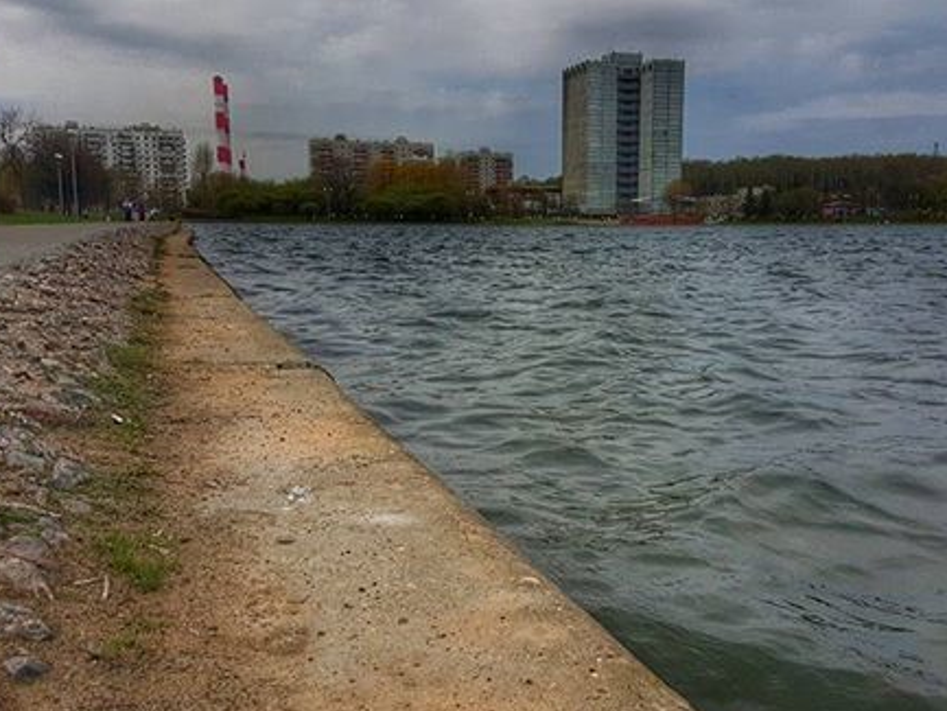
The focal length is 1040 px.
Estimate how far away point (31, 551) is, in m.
3.326
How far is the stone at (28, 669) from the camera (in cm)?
262.7
